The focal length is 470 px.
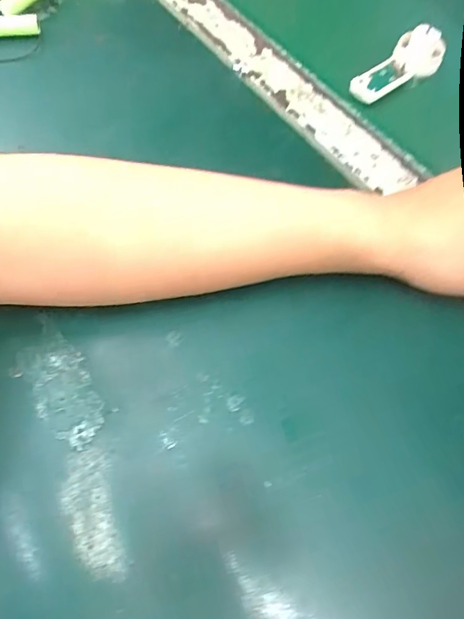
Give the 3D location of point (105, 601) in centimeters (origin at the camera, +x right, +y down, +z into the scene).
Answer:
(-6.5, 15.0, 24.1)

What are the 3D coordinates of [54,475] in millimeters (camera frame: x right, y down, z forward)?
(-93, 88, 247)

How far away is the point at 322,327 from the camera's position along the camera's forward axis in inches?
11.04

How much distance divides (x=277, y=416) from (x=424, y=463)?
8.6cm

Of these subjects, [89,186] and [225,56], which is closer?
[89,186]

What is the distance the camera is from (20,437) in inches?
10.02

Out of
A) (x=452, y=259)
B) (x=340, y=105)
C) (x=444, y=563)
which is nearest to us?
(x=444, y=563)

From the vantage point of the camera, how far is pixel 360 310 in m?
0.28

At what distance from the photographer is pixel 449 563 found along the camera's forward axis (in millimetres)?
244

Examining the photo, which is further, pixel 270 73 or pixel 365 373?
pixel 270 73

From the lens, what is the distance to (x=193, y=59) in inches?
16.63

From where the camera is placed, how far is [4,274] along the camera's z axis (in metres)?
0.24

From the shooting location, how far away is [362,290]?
0.29m

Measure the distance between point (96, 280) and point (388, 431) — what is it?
0.613 ft

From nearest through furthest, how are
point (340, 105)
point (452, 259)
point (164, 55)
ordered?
point (452, 259)
point (340, 105)
point (164, 55)

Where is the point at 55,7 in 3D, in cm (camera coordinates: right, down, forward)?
(-15.5, -26.5, 41.2)

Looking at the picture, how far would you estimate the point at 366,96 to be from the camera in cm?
38.7

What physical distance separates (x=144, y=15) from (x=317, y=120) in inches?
7.35

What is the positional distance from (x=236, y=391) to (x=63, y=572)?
128 millimetres

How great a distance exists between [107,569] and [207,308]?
152 millimetres

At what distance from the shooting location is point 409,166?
1.183 feet

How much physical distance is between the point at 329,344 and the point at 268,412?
5.4 centimetres

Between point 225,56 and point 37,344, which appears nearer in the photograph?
point 37,344
